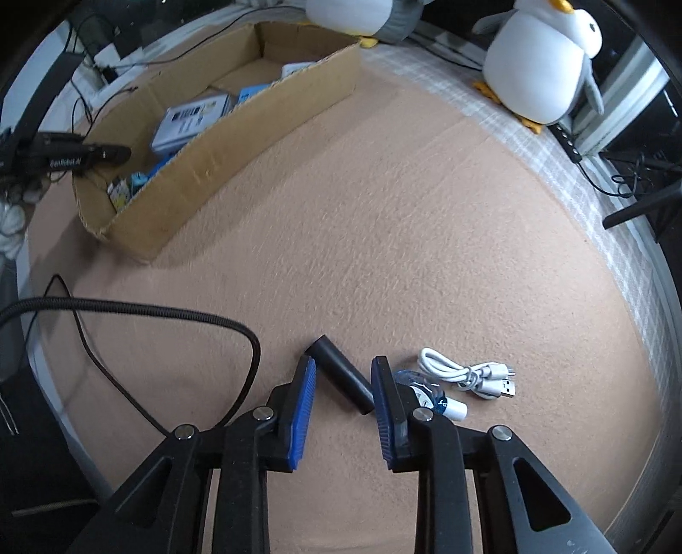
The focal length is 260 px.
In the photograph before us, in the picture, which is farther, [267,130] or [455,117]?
[455,117]

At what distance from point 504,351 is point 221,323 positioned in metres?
0.198

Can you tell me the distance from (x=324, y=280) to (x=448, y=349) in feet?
0.306

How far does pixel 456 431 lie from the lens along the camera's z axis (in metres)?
0.066

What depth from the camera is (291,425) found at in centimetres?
7.4

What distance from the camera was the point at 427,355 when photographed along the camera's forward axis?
0.493 feet

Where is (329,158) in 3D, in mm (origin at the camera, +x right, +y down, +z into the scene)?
(-10, -109, 189)

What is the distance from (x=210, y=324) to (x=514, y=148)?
33.0 centimetres

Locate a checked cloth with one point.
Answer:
(553, 170)

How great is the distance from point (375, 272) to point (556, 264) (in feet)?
0.565

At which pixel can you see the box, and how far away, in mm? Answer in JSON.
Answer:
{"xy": [238, 141], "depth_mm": 151}

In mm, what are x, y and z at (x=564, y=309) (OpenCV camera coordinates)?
(194, 11, 169)

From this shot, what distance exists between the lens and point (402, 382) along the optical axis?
0.144 metres

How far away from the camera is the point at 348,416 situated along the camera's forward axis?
0.498ft

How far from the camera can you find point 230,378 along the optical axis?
0.505 ft

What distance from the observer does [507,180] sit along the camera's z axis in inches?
7.59

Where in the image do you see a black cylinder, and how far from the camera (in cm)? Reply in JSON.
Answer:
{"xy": [341, 376], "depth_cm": 14.3}

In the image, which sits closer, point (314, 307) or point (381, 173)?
point (314, 307)

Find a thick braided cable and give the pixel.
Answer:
[170, 315]

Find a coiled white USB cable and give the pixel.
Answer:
[468, 373]

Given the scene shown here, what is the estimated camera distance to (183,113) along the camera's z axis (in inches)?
6.56

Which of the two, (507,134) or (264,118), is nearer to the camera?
(264,118)

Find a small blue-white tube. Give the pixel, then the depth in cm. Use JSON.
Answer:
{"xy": [443, 405], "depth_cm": 14.1}
